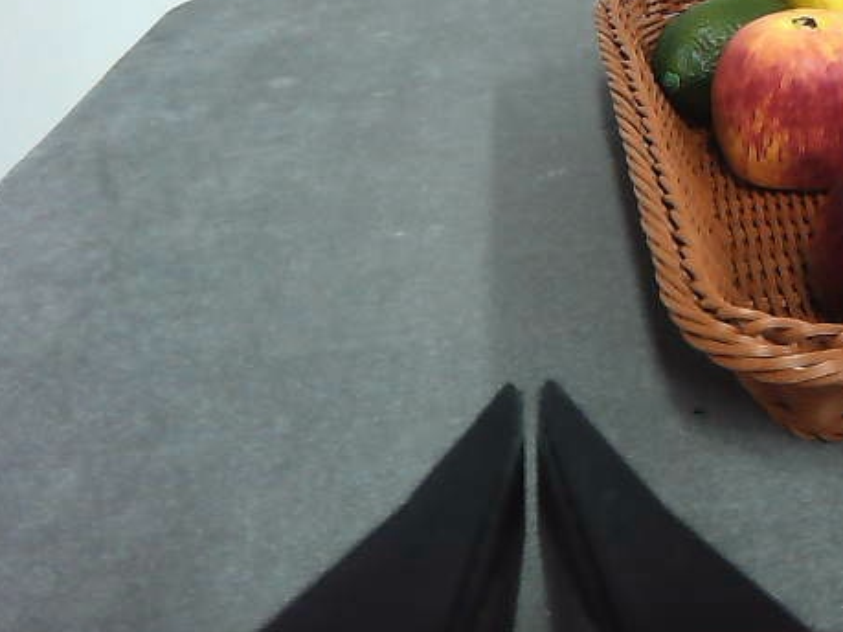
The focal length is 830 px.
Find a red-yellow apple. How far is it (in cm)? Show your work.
Pixel: (801, 78)
Edge pixels: (793, 187), (806, 9)
Size in pixels = √((806 − 793)² + (187 − 9)²) = 178 px
Physical size ≈ 7.0 cm
Depth = focal length × physical size ÷ size in pixels = 830 × 7.0 ÷ 178 = 32.6 cm
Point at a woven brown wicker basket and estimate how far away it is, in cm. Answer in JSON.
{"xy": [728, 241], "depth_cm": 32.3}
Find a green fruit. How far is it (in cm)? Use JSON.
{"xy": [687, 54], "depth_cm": 37.9}
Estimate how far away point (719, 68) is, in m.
0.34
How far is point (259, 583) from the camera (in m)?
0.23
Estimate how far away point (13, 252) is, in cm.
38.6
